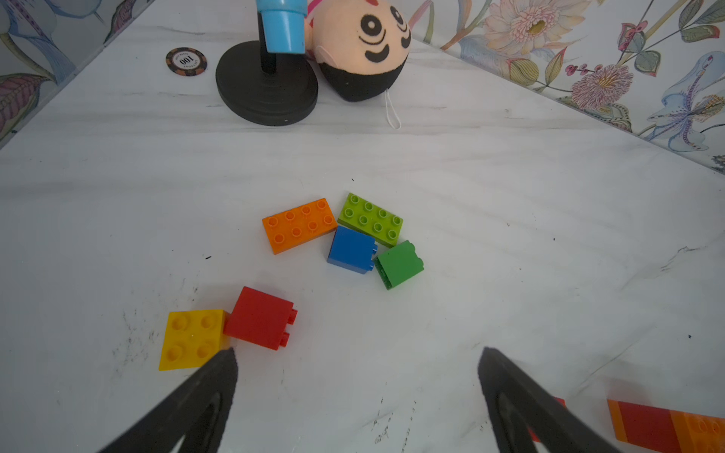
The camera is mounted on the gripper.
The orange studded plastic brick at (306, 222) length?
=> 6cm.
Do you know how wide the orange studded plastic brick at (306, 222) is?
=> 3cm.
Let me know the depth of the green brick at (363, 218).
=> 25cm.
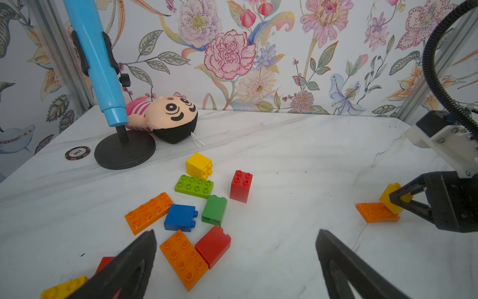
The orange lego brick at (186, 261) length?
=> 6cm.
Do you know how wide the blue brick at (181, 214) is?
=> 4cm.
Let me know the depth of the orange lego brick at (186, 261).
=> 21cm.
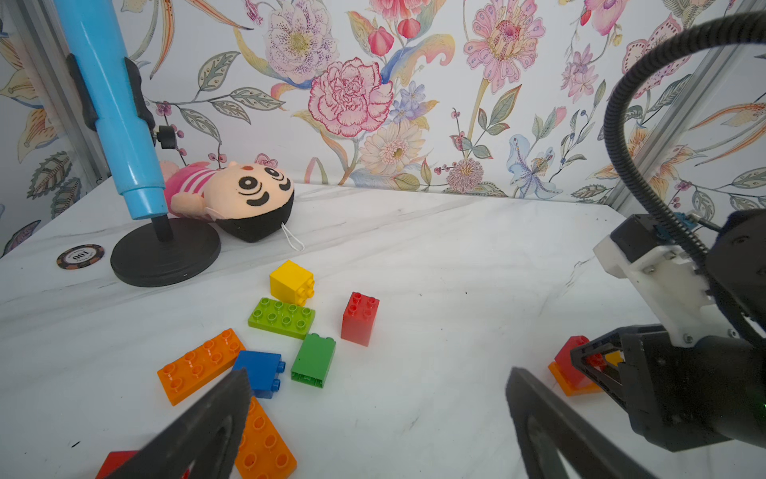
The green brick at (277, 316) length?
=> 6cm.
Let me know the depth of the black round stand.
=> 32cm.
